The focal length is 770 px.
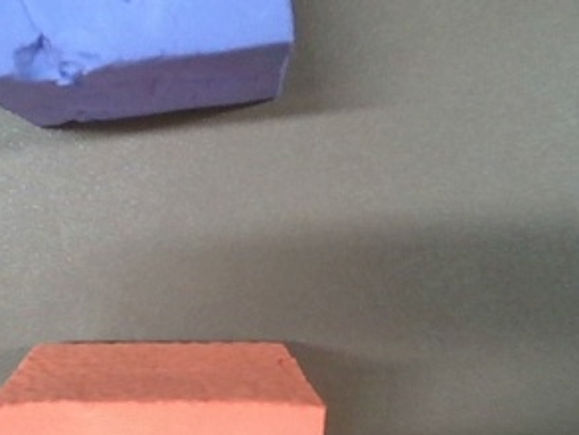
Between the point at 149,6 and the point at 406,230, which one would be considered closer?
the point at 149,6

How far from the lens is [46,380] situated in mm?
136

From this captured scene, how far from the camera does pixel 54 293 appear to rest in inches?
7.40

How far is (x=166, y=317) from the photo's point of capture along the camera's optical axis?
190mm

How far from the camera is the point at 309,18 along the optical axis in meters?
0.194

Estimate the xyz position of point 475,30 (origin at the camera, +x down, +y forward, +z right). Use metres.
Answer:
(-0.046, 0.196, 0.046)

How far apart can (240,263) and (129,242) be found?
0.093 ft

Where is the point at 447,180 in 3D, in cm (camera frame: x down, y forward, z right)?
(-0.9, 19.5, 3.9)

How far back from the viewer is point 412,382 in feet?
0.635

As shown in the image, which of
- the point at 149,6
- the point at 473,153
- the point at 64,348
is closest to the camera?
the point at 149,6

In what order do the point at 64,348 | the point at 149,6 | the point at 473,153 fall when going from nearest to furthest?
the point at 149,6
the point at 64,348
the point at 473,153

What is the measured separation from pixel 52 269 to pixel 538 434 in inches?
5.02

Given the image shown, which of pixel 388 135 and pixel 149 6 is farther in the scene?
pixel 388 135

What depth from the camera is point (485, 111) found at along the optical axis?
19.6 centimetres

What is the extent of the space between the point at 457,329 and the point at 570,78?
0.223 feet

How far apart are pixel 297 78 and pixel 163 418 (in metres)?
0.100

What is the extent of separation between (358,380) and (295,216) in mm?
44

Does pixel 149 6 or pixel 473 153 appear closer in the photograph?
pixel 149 6

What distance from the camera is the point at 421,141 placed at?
0.639ft

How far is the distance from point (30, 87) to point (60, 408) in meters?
0.060

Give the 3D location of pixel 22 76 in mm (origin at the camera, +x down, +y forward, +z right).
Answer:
(-25, 134, -48)

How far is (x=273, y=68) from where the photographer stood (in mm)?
154

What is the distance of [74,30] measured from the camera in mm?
132
